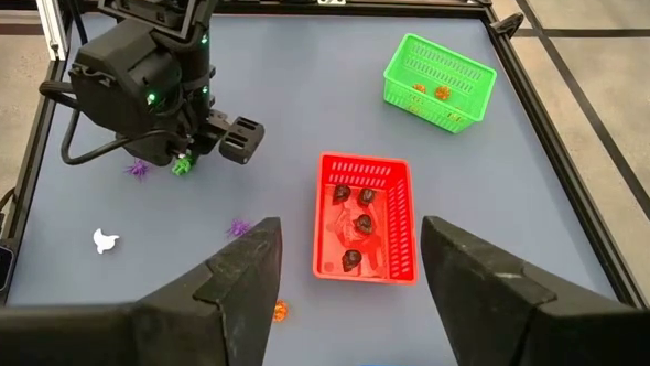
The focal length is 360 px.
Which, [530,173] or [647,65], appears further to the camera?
[647,65]

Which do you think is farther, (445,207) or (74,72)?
(445,207)

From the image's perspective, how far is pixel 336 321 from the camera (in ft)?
1.343

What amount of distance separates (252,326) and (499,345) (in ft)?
0.162

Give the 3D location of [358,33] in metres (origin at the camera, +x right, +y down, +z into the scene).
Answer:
(0.059, -0.266, 0.636)

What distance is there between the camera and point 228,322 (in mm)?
61

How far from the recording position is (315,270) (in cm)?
37.3

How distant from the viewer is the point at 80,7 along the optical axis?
0.558 m

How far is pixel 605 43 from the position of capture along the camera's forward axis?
213.7cm

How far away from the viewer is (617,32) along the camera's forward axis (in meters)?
2.208

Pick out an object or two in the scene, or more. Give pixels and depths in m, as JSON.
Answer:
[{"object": "green basket", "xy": [439, 81], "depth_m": 0.595}, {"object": "red basket", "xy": [366, 215], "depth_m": 0.460}]

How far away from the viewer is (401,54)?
0.568 m

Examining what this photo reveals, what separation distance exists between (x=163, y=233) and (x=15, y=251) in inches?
6.11

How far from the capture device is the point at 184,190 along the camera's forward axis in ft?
1.486

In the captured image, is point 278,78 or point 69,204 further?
point 278,78

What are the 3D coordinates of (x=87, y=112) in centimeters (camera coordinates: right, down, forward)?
(-19.3, -5.7, 28.4)

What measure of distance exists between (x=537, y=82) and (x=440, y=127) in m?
1.689

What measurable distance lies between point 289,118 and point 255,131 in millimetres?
137
